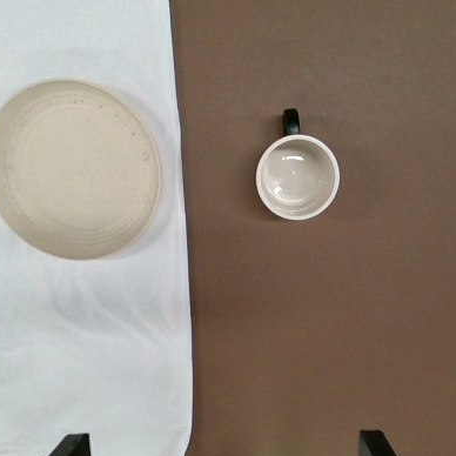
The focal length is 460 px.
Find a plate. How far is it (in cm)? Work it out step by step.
Location: (71, 160)
Opposite edges: (72, 80), (72, 257)
Apparent size = 257 - 80 = 177 px
Physical size ≈ 22.3 cm
Depth = focal length * physical size / apparent size = 460 * 22.3 / 177 = 58.0 cm
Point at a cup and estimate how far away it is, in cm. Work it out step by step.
Location: (297, 167)
Opposite edges: (278, 215), (316, 139)
Apparent size = sqrt((316 - 278)^2 + (215 - 139)^2) = 85 px
Physical size ≈ 10.6 cm
Depth = focal length * physical size / apparent size = 460 * 10.6 / 85 = 57.4 cm
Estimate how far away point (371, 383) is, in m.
0.677
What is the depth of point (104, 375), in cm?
67.2
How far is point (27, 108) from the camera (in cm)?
56.5
